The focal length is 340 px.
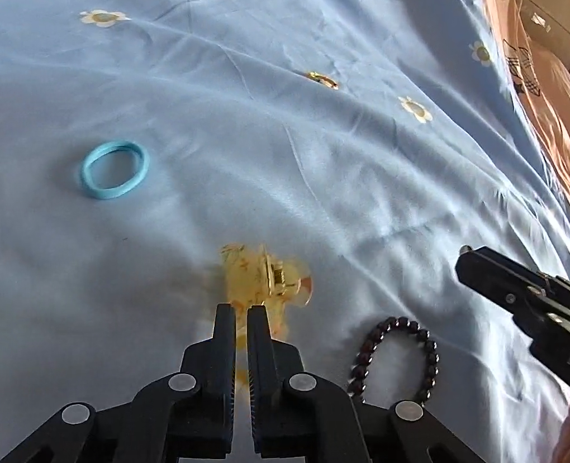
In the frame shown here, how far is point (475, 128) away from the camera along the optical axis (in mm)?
452

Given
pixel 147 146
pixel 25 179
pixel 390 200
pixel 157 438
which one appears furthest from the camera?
pixel 390 200

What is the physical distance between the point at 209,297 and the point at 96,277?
0.052 metres

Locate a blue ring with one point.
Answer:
[114,169]

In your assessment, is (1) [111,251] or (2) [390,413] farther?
(1) [111,251]

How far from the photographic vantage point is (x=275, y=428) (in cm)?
6.3

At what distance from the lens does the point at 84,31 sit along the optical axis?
0.709 feet

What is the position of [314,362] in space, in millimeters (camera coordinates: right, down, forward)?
(15, 61, 153)

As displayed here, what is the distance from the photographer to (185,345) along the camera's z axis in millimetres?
136

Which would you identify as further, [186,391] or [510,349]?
[510,349]

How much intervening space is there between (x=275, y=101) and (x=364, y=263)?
13.3 centimetres

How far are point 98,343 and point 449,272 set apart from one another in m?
0.213

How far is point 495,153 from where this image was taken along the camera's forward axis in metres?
0.449

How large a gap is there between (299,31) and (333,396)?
0.384 meters

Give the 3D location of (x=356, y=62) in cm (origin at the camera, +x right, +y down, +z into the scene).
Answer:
(9.0, -19.7, 36.8)

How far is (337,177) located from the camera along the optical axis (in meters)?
0.223

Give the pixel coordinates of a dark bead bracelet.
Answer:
(395,354)

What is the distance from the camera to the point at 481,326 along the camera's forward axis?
190 millimetres

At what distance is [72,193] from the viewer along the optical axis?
152mm
